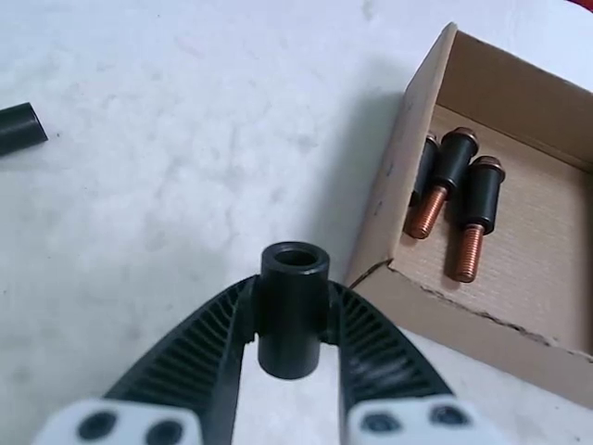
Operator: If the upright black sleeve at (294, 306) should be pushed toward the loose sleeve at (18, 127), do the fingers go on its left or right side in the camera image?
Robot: right
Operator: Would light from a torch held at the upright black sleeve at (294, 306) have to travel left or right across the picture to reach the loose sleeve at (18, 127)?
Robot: left
